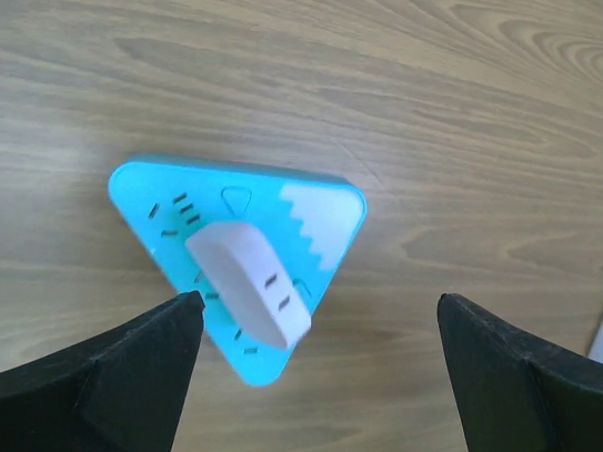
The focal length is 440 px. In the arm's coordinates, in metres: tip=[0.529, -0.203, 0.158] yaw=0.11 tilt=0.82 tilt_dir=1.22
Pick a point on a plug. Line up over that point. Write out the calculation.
Plug: pixel (234, 253)
Where the gripper would land: (277, 273)
Error right in the picture ≈ -0.019 m
Error up in the picture ≈ 0.011 m
Picture right, in the arm's axes = (cos(yaw), sin(yaw)) = (cos(0.11), sin(0.11)) = (0.994, 0.110)
Picture up, in the arm's axes = (-sin(yaw), cos(yaw)) = (-0.110, 0.994)
Move = error right × picture right + error up × picture up = -0.019 × (0.994, 0.110) + 0.011 × (-0.110, 0.994) = (-0.020, 0.009) m
Goal = tip + move = (0.529, -0.203) + (-0.020, 0.009) = (0.509, -0.194) m
Distance to move = √((-0.020)² + 0.009²) = 0.022 m
Lined up before moving (within 0.02 m)? 0.022 ≥ 0.02, so no
